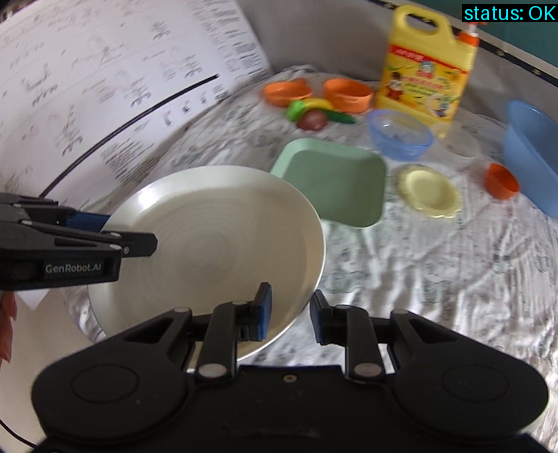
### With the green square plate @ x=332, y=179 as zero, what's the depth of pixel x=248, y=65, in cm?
26 cm

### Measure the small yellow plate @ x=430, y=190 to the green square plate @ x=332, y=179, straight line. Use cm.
14 cm

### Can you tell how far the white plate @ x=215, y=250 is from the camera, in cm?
19 cm

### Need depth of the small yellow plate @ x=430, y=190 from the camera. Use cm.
32 cm

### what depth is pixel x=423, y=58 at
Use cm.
32 cm

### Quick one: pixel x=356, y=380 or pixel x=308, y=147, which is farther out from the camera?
pixel x=308, y=147

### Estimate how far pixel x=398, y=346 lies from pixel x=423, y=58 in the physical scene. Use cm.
44 cm

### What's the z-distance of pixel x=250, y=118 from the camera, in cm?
43 cm

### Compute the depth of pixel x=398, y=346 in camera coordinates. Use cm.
7 cm

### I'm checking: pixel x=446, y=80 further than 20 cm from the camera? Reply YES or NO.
YES

